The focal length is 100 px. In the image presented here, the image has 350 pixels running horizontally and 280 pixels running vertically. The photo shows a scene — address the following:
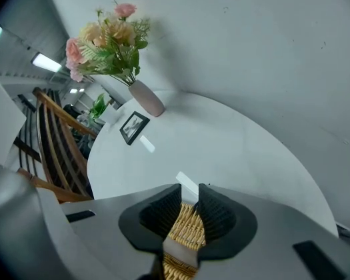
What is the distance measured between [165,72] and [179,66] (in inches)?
3.14

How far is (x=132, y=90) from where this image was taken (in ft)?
0.90

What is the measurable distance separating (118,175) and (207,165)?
282 mm

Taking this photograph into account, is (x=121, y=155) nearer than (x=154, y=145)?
No

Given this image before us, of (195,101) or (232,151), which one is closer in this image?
(232,151)

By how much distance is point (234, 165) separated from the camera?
0.14 meters

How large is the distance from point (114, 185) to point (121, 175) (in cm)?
4.6

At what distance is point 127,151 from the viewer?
34.4 cm

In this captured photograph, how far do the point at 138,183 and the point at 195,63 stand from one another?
1.039ft

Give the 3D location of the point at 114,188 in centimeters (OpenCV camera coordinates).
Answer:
(-19.6, 15.3, 28.8)

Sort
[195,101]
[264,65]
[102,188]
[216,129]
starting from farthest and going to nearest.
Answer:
[102,188] > [195,101] > [216,129] > [264,65]

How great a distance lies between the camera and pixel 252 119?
197mm

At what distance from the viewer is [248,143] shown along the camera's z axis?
5.78 inches

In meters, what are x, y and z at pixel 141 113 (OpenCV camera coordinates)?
(-0.154, -0.120, 0.441)

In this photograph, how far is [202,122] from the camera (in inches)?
8.94

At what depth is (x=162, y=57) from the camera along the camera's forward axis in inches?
9.50

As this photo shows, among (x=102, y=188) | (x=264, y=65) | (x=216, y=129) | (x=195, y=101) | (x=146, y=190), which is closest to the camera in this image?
(x=264, y=65)

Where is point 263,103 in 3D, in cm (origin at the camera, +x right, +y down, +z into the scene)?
(17.1, -7.3, 14.5)

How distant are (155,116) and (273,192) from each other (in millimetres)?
365

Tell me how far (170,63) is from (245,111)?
23.8cm

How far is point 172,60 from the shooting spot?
0.750ft

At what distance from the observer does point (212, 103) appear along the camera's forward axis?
24.0cm

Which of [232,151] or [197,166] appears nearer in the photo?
[232,151]
